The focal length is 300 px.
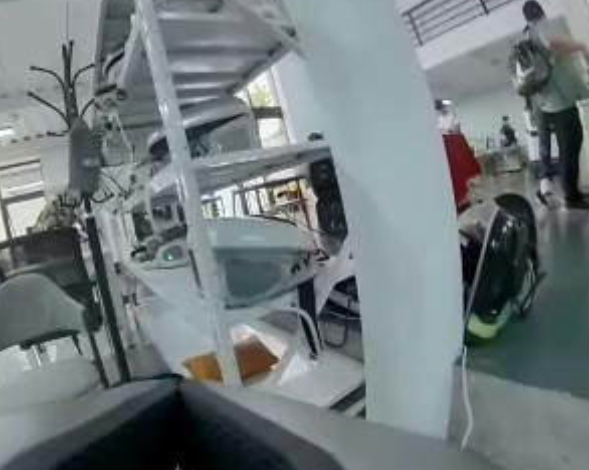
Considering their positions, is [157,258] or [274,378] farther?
[157,258]

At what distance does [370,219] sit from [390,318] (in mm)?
265

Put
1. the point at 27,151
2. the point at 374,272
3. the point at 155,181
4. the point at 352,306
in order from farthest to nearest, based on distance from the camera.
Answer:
the point at 27,151
the point at 352,306
the point at 374,272
the point at 155,181

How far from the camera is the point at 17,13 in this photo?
129.8 centimetres

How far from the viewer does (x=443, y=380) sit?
0.852 metres

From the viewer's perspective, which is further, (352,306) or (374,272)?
(352,306)

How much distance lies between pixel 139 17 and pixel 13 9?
1785mm

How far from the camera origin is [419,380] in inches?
32.79

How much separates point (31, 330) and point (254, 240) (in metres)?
0.949

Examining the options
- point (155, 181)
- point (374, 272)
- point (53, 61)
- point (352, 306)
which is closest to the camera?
point (155, 181)

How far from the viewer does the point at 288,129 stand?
6314 mm

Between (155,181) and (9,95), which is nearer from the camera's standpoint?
(155,181)

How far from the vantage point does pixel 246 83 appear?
1.221 meters

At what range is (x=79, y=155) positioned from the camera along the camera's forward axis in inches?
32.91

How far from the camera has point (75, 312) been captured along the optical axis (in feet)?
2.888

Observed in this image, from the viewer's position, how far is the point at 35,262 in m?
1.033

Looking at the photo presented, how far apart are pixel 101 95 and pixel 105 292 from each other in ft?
2.615

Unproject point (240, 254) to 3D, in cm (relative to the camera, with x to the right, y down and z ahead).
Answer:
(-13.5, 4.9, 76.6)

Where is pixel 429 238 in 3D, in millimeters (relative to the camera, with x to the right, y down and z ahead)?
(334, 8, 780)

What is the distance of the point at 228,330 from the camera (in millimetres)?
674

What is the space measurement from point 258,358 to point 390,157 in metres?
0.840

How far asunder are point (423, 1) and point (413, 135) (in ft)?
19.839

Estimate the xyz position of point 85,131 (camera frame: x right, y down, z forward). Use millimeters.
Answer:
(-700, -371, 841)
